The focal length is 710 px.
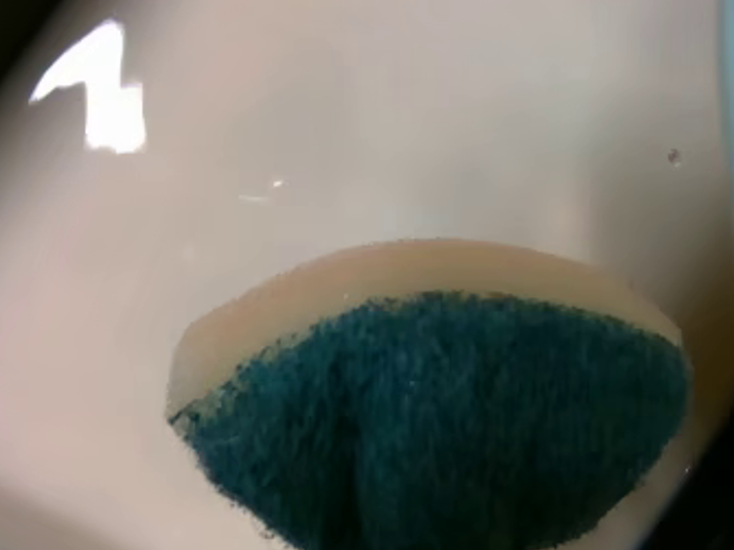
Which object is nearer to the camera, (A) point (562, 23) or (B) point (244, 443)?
(B) point (244, 443)

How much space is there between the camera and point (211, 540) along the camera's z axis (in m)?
0.16

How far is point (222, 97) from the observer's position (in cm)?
15.1

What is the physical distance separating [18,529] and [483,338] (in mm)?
125

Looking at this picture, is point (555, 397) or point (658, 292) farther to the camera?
point (658, 292)

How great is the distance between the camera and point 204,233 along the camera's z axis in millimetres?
152

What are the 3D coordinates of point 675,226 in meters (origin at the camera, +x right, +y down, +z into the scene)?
(0.072, -0.011, 0.160)

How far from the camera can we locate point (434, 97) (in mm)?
154

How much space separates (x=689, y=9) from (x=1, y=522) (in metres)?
0.18

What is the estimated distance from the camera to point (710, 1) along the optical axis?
157 mm

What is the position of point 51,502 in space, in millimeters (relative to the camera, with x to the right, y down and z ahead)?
(-65, 48, 153)

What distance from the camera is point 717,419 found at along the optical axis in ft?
0.54

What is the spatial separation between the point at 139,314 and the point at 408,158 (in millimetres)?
65

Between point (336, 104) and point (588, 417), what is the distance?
3.84 inches

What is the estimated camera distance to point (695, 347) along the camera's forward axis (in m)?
0.16

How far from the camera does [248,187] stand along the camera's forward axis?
152mm

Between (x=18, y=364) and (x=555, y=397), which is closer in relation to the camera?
(x=555, y=397)

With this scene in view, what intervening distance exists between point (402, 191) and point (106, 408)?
7.7 centimetres

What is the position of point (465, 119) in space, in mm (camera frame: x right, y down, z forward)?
(22, -33, 155)

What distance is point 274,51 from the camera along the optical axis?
151 millimetres
